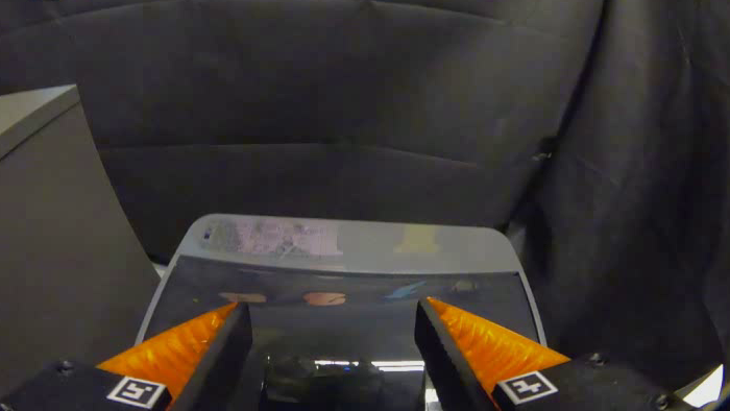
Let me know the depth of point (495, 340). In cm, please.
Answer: 11.1cm
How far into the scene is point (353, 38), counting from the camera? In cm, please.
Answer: 55.0cm
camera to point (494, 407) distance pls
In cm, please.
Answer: 7.2cm
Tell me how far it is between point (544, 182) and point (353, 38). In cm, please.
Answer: 61.6cm
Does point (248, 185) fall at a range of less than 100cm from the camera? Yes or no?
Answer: Yes
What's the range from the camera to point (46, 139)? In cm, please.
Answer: 15.4cm
